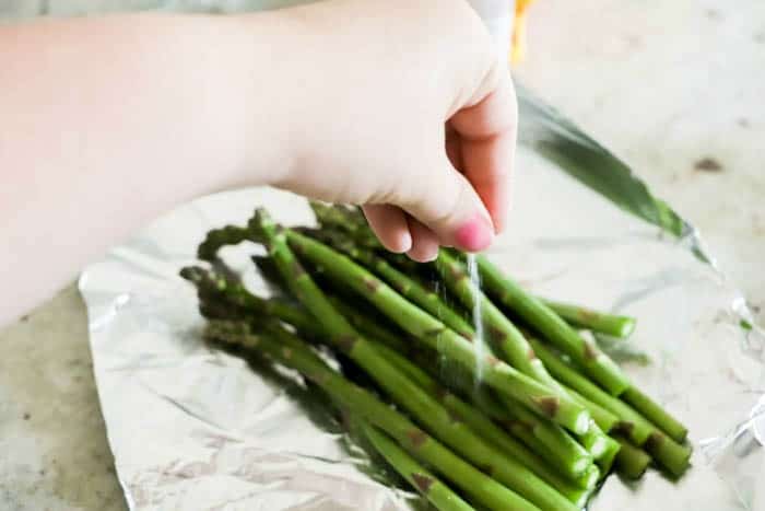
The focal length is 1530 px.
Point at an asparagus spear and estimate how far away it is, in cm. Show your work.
Pixel: (442, 335)
Opposite edges: (286, 234), (586, 429)
Size in the image = sqrt((586 - 286)**2 + (429 - 234)**2) = 358 px
True size ~ 15.5 cm
Depth = focal length * true size / size in the image = 1530 * 15.5 / 358 = 66.2 cm
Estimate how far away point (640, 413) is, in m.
0.663
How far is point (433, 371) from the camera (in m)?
0.673
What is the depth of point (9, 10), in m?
0.857
